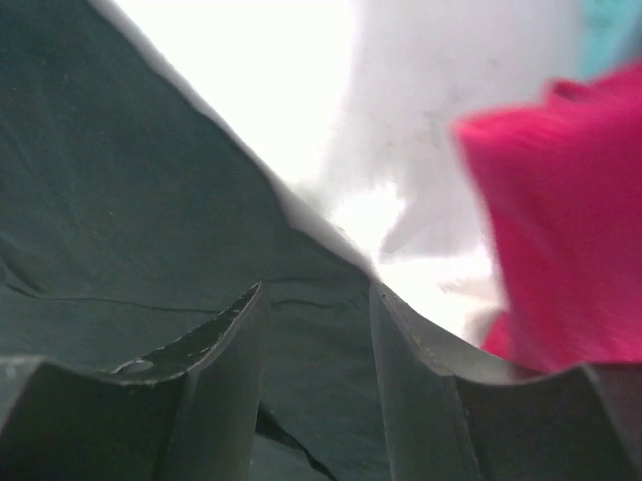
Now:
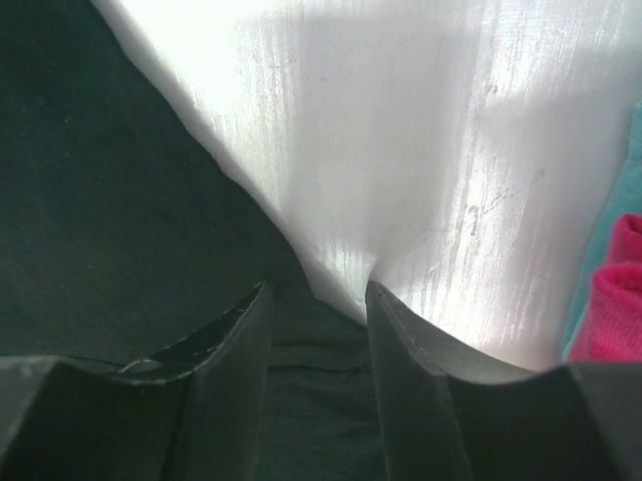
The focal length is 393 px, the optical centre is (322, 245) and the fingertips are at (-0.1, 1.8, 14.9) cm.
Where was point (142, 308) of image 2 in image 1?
[157, 249]
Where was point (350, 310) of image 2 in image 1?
[335, 242]
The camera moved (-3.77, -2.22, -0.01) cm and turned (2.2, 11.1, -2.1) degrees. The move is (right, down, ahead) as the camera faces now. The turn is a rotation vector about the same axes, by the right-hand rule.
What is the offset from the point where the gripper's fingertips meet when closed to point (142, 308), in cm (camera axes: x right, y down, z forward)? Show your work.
Match in image 1: (157, 249)
Lens distortion: small
Corrected for the turn = (157, 249) rotated by (-2.2, -11.1, 2.1) degrees = (58, 257)
Parallax in x = 58 - 142 = -84 px
Pixels from centre = 58 - 322 = -264 px
Depth = (focal length * move right - pixels from centre * move ahead) / parallax = (393 * (-3.77) - (-264) * (-0.01)) / (-84) = (-1481.61 - 2.64) / (-84) = -1484.25 / (-84) = 17.7 cm
Right of the camera = (x - centre x) * depth / focal length = (142 - 322) * 17.7 / 393 = -8.1 cm
Down from the camera = (y - centre y) * depth / focal length = (308 - 245) * 17.7 / 393 = 2.8 cm
From the fingertips = (right, down, depth) - fingertips = (-8.1, 2.8, 17.7) - (-0.1, 1.8, 14.9) = (-8.0, 1.0, 2.8) cm
Would the fingertips close on that exact spot? no
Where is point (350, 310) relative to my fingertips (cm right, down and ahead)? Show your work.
Match in image 1: (335, 242)
Lens distortion: small
Corrected for the turn = (335, 242) rotated by (-2.2, -11.1, 2.1) degrees = (258, 256)
Parallax in x = 258 - 350 = -92 px
Pixels from centre = 258 - 322 = -64 px
Depth = (focal length * move right - pixels from centre * move ahead) / parallax = (393 * (-3.77) - (-64) * (-0.01)) / (-92) = (-1481.61 - 0.64) / (-92) = -1482.25 / (-92) = 16.1 cm
Right of the camera = (x - centre x) * depth / focal length = (350 - 322) * 16.1 / 393 = 1.1 cm
Down from the camera = (y - centre y) * depth / focal length = (310 - 245) * 16.1 / 393 = 2.7 cm
From the fingertips = (right, down, depth) - fingertips = (1.1, 2.7, 16.1) - (-0.1, 1.8, 14.9) = (1.2, 0.9, 1.2) cm
Would the fingertips close on that exact spot? maybe
